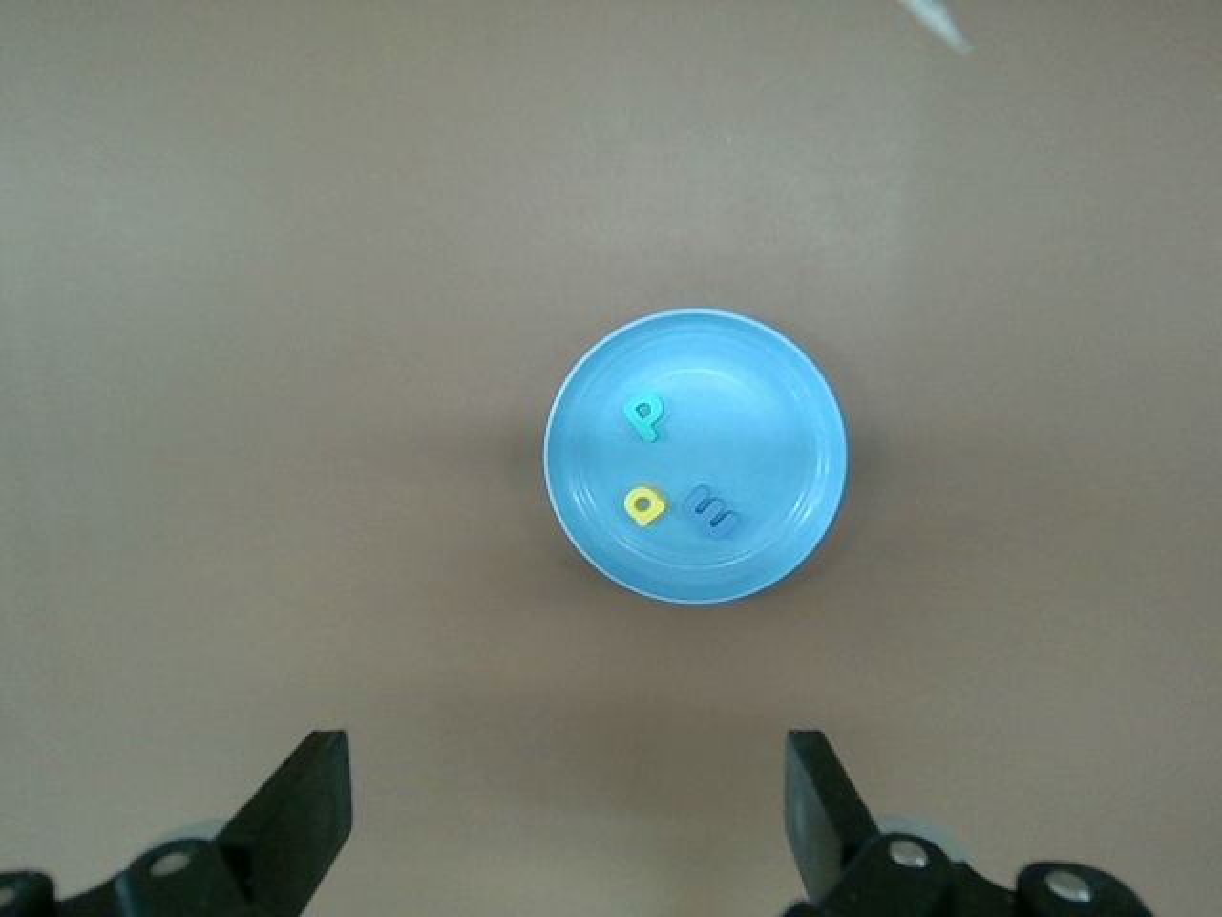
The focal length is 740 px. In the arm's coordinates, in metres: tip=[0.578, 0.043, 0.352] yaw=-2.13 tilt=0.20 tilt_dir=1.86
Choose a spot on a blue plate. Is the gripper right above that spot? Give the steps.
Blue plate: at (697, 453)
Where the gripper would land: (668, 437)
Error right in the image ≈ 0.020 m
Error up in the image ≈ -0.011 m
Image right, in the arm's axes = (cos(yaw), sin(yaw)) = (cos(-2.13), sin(-2.13)) = (-0.531, -0.848)
Image up, in the arm's axes = (-sin(yaw), cos(yaw)) = (0.848, -0.531)
Move = error right × image right + error up × image up = 0.020 × (-0.531, -0.848) + (-0.011) × (0.848, -0.531) = (-0.020, -0.011) m
Goal = tip + move = (0.578, 0.043) + (-0.020, -0.011) = (0.558, 0.032) m
Distance to move = √((-0.020)² + (-0.011)²) = 0.023 m
Lined up (within 0.02 m)? 0.023 ≥ 0.02, so no
